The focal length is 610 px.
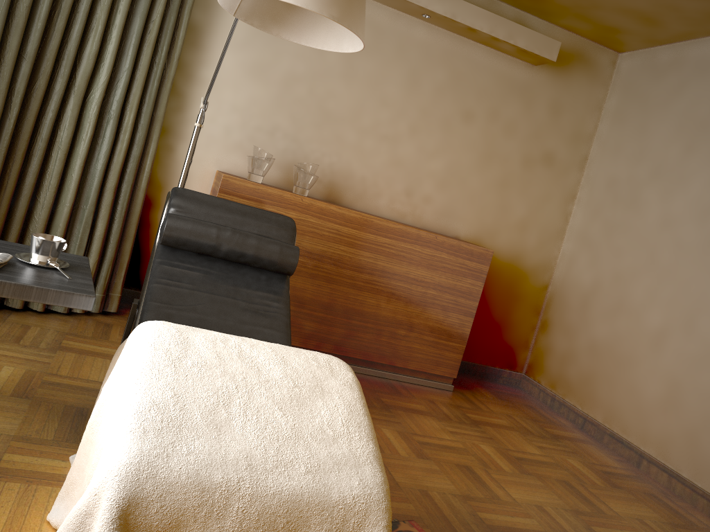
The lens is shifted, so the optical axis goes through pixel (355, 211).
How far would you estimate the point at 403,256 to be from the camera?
11.6 feet

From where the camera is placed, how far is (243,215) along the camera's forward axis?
267 cm

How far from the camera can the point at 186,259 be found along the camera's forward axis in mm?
2467

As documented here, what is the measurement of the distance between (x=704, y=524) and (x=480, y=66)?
2787 millimetres

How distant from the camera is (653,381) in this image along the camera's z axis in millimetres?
3354

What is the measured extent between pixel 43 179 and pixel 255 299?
1242 mm

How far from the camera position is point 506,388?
4200 millimetres

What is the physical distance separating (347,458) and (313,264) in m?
2.03

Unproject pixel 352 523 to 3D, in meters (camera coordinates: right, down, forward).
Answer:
(-0.01, 0.65, 1.28)

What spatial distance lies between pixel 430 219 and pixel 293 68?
1310 mm

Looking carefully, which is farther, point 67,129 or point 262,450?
point 67,129

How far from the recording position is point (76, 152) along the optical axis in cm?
293

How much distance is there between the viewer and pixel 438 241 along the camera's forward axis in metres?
3.59

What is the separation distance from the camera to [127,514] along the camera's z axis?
112 centimetres

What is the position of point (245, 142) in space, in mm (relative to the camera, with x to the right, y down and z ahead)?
(-648, -407, 3635)

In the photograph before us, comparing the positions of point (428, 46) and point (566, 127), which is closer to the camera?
point (428, 46)

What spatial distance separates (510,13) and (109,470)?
3.72 m

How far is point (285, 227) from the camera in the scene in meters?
2.73

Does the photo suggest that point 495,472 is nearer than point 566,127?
Yes

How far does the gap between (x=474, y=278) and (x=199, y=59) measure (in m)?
2.06

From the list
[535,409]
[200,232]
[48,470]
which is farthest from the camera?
[535,409]

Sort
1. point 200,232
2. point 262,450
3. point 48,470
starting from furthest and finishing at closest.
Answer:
1. point 200,232
2. point 48,470
3. point 262,450

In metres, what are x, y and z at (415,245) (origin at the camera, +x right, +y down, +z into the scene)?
(0.35, 0.20, 3.55)
